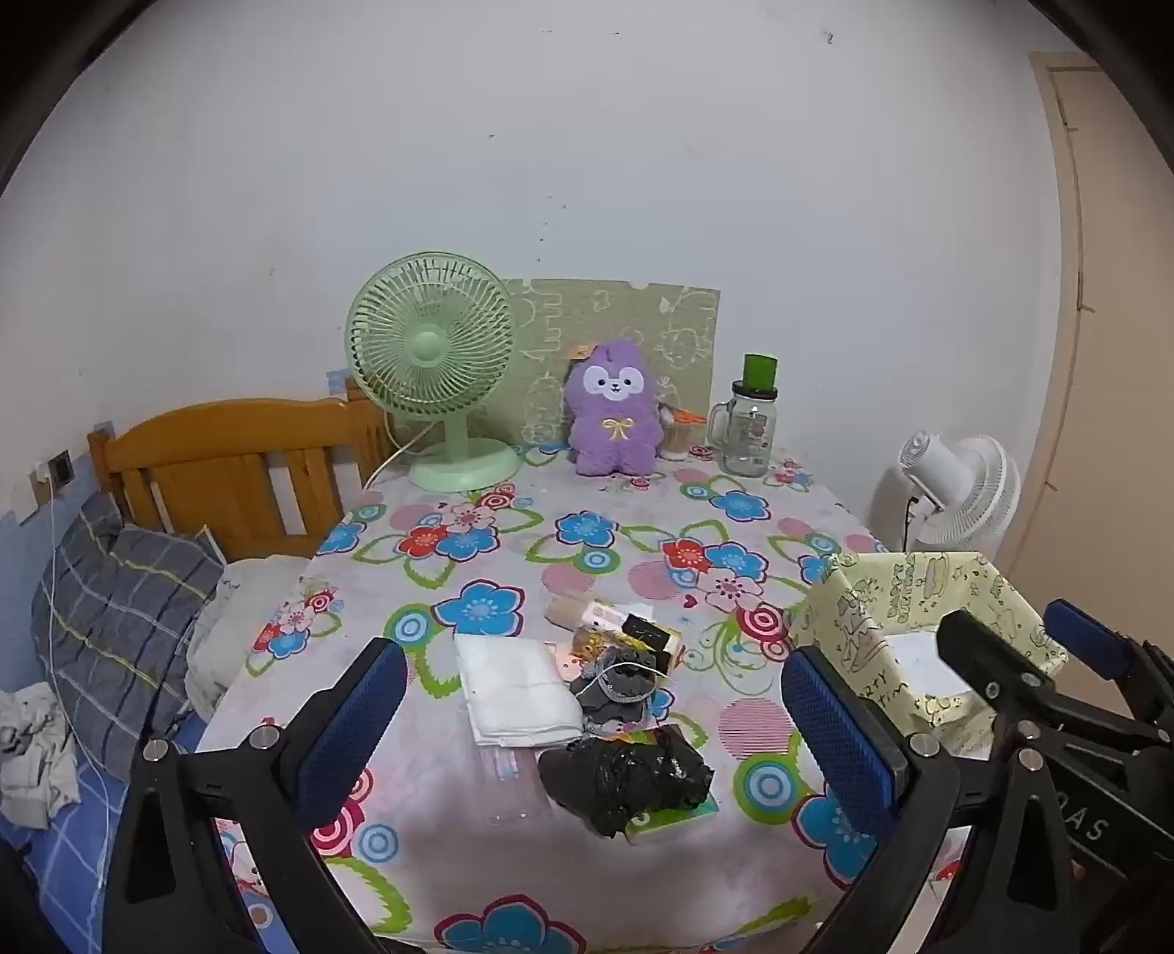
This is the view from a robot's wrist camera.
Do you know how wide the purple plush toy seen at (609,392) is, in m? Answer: 0.128
